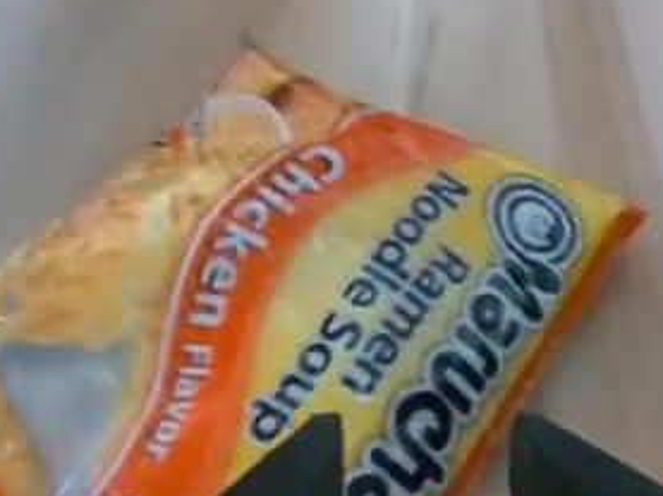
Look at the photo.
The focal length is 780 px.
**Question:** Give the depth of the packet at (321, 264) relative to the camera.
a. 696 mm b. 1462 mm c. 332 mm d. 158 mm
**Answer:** d. 158 mm

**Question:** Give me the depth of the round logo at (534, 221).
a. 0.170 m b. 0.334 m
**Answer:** a. 0.170 m

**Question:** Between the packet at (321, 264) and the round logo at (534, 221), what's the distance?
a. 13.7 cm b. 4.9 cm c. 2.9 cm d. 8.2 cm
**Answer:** b. 4.9 cm

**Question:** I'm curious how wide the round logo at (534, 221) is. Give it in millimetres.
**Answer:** 22 mm

